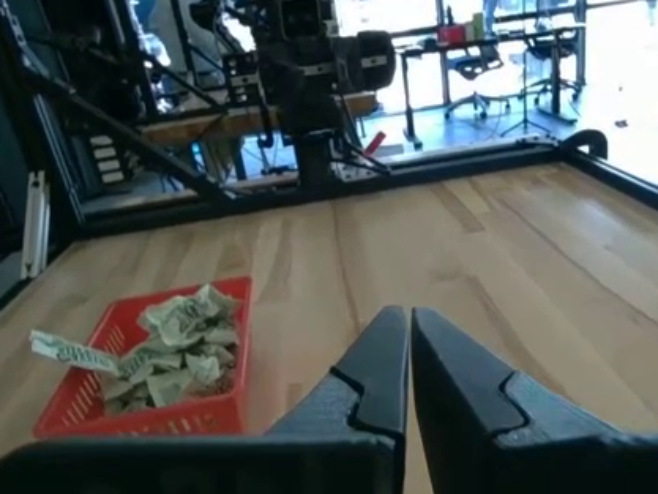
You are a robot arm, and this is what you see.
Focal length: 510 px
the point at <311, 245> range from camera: 606 millimeters
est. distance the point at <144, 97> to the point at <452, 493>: 2158 millimeters
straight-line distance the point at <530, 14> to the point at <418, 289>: 4340 millimeters
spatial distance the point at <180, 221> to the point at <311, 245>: 244 millimeters
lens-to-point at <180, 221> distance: 754 millimeters
